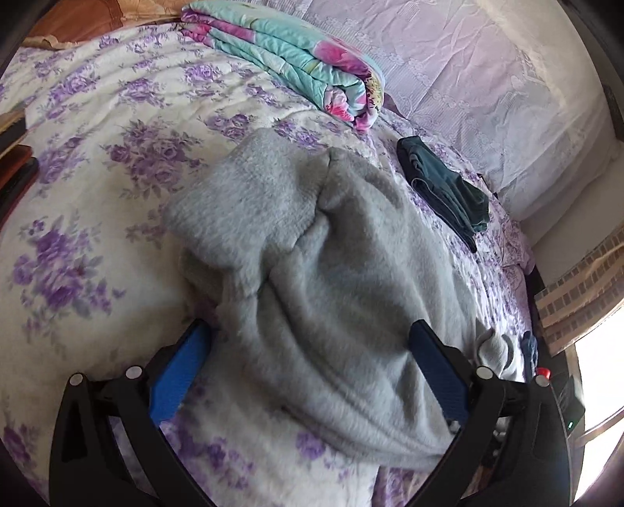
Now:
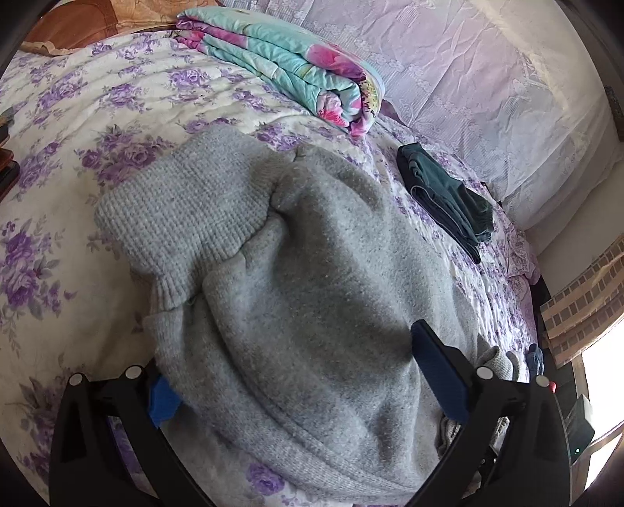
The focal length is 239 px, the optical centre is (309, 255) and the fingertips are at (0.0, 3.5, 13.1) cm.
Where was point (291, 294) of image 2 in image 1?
[334, 279]
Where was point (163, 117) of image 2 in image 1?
[184, 112]
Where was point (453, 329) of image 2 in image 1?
[455, 311]
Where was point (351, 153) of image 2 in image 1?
[358, 148]
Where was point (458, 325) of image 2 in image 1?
[459, 308]
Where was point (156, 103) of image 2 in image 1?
[175, 98]
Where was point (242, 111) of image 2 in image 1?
[258, 107]
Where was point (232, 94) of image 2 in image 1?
[246, 90]
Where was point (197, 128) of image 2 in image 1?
[218, 124]
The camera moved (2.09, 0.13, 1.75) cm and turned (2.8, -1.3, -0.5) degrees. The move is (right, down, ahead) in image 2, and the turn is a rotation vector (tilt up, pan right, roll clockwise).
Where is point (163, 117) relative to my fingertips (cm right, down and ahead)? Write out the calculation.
Match in image 1: (184, 112)
Lens distortion: too large to triangulate
Estimated depth ≈ 15.0 cm
Right of the camera ≈ -12.5 cm
Down from the camera ≈ -11.8 cm
Offset = (right, down, depth) − fingertips = (-12.5, -11.8, 15.0) − (0.0, 3.5, 13.1) = (-12.5, -15.3, 1.9) cm
Between the fingers? no
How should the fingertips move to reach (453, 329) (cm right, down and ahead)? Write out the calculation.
Match in image 1: (455, 311)
Lens distortion: too large to triangulate
Estimated depth ≈ 16.9 cm
Right of the camera ≈ 12.1 cm
Down from the camera ≈ 6.2 cm
Offset = (right, down, depth) − fingertips = (12.1, 6.2, 16.9) − (0.0, 3.5, 13.1) = (12.1, 2.7, 3.8) cm
Between the fingers? no
